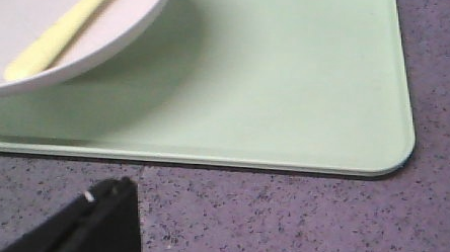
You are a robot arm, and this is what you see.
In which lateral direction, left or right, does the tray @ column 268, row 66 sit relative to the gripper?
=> Left
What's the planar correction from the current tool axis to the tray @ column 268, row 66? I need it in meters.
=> Left: 0.022 metres / down: 0.067 metres
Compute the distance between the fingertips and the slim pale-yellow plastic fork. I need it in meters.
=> 0.307 metres
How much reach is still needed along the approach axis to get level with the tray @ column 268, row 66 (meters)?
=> 0.290 metres
